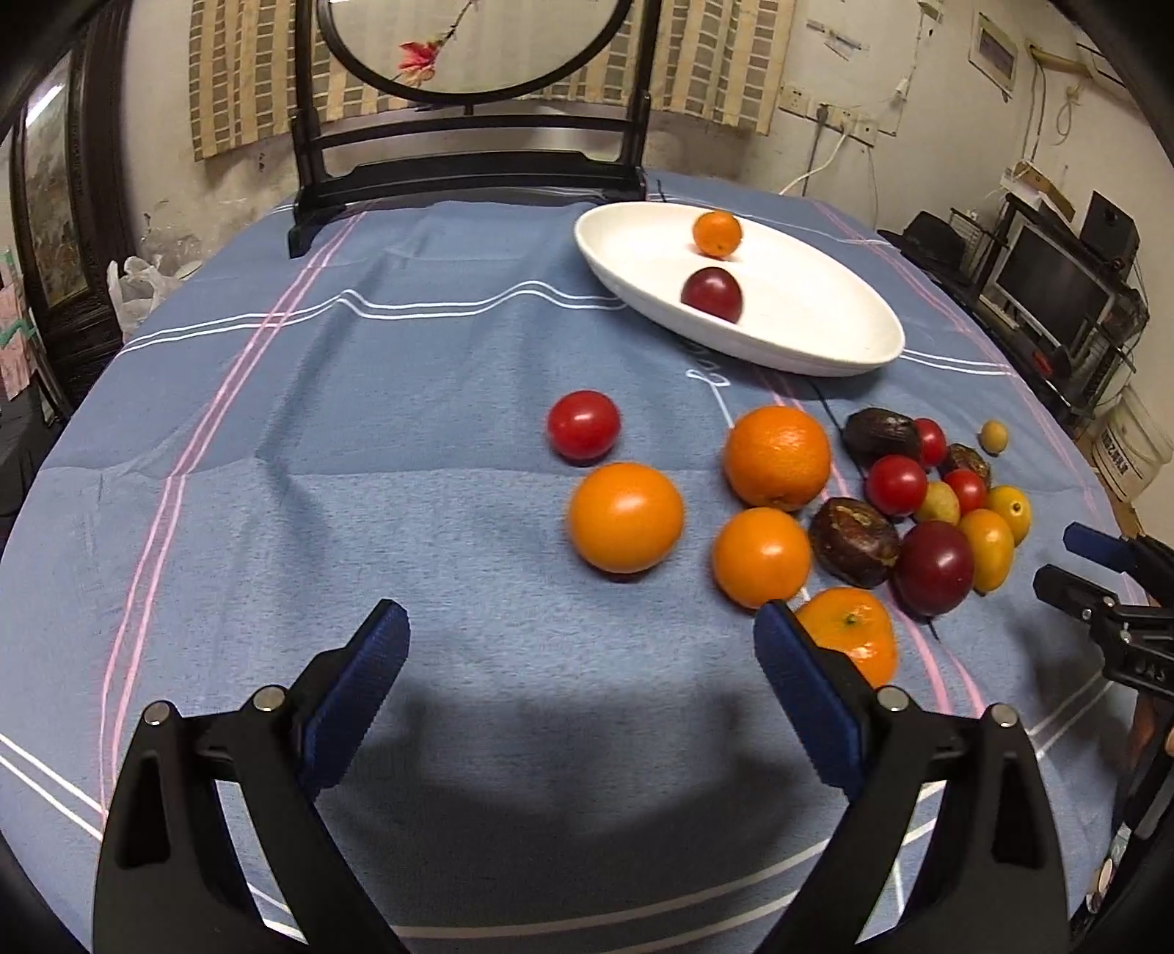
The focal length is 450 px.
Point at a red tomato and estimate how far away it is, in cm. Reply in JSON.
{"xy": [585, 419], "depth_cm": 17.7}
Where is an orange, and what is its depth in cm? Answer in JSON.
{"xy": [760, 555], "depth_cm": 13.4}
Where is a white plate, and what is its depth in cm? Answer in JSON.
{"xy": [813, 316], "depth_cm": 30.1}
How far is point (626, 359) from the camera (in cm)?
23.4
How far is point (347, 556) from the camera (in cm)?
14.6
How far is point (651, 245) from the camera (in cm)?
33.4
